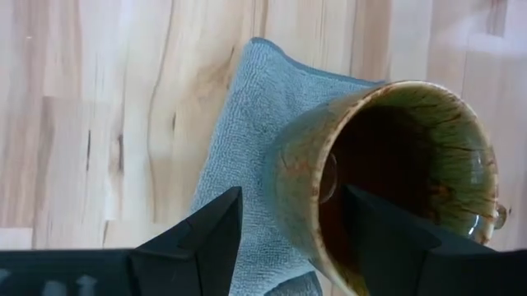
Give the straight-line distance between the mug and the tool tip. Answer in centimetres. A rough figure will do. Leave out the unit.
9
